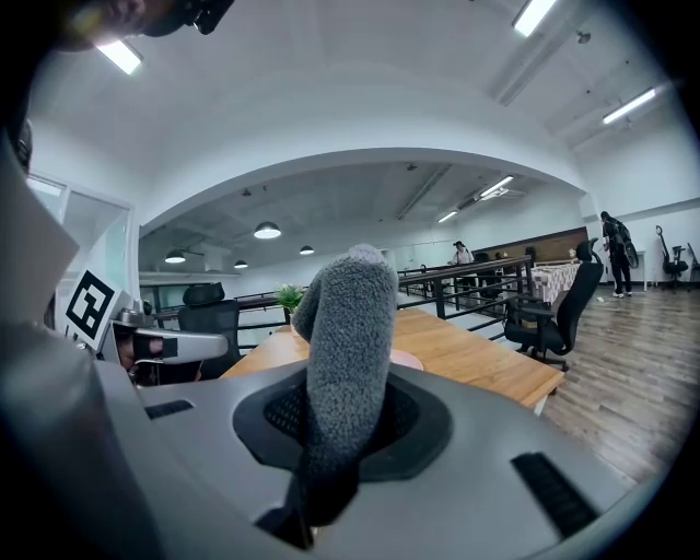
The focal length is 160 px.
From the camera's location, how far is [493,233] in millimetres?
3904

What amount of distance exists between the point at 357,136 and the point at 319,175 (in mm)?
2018

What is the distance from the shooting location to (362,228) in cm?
539.7

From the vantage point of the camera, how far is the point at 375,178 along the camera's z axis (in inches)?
132.91

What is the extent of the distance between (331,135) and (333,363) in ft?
5.934

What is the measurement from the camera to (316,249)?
17.623 feet

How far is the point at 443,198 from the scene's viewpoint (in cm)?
436.3

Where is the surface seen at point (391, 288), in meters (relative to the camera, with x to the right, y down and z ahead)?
(0.019, 0.005, 0.075)

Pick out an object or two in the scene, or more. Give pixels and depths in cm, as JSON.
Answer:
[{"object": "cloth", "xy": [348, 328], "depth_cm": 6.8}]

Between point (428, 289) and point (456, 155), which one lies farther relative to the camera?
point (428, 289)

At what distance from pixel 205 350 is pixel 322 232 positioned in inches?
217.33

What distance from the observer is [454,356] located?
0.471 metres

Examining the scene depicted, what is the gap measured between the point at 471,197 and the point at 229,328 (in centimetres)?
599.6

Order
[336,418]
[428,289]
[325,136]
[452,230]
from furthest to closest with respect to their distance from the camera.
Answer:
[452,230] > [428,289] > [325,136] > [336,418]

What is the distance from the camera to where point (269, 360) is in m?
0.630

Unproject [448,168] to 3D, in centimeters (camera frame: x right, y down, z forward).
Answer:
(223.9, -245.4, 299.5)

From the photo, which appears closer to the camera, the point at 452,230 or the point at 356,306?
the point at 356,306

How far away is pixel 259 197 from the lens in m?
3.165
